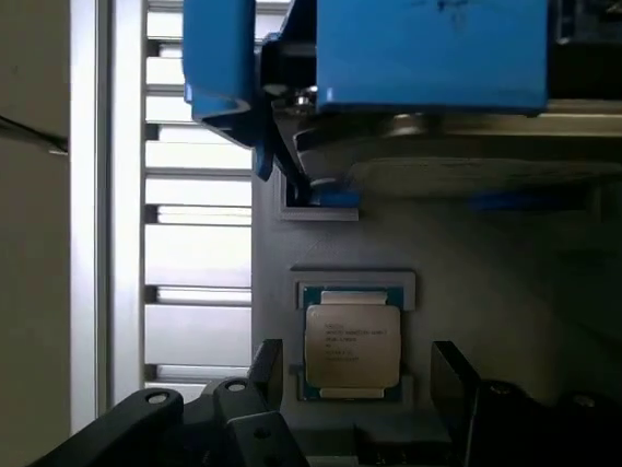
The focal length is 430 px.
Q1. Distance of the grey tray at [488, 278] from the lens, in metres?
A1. 0.20m

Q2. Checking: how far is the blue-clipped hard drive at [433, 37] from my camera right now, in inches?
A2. 2in

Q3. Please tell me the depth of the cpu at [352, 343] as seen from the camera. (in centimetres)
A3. 19cm

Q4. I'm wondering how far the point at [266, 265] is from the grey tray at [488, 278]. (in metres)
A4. 0.10m

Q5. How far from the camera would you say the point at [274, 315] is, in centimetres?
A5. 20cm

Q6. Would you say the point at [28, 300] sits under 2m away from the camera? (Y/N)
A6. Y

